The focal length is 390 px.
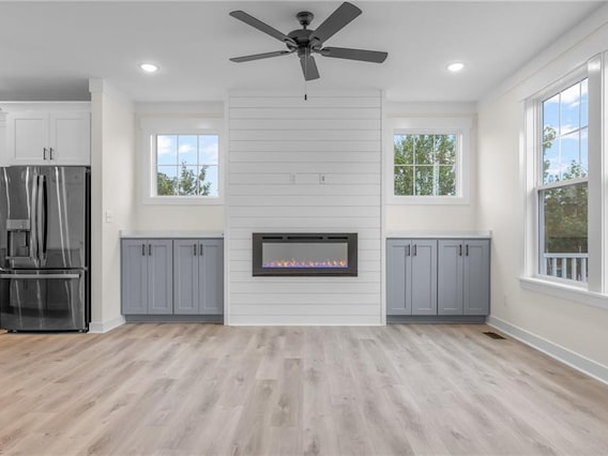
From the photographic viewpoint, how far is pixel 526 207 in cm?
383

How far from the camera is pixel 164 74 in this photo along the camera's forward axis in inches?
159

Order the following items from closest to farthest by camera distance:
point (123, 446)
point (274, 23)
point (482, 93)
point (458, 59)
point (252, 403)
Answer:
point (123, 446)
point (252, 403)
point (274, 23)
point (458, 59)
point (482, 93)

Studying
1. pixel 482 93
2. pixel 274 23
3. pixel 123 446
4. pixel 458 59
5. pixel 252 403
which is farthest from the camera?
pixel 482 93

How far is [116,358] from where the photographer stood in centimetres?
331

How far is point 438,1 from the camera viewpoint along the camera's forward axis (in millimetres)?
2701

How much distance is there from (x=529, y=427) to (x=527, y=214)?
2.34 meters

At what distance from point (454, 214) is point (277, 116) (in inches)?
101

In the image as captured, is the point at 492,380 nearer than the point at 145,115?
Yes

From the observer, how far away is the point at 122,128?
4.69 m

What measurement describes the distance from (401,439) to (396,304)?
103 inches

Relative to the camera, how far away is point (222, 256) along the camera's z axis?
458cm

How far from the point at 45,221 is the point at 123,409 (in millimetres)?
2682

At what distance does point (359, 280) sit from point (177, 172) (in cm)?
277

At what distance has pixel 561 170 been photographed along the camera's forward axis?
344 centimetres

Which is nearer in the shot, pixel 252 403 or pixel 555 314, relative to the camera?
pixel 252 403

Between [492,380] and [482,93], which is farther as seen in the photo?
[482,93]

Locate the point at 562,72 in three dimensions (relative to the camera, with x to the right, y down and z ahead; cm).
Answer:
(217, -131, 323)

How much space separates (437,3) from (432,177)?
2609 mm

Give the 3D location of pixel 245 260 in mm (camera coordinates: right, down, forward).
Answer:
(-677, 379, 4502)

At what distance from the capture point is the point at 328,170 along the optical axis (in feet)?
14.7

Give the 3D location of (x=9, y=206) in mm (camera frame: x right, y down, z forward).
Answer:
(-3103, -232, 4097)

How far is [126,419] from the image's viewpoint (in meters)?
2.21
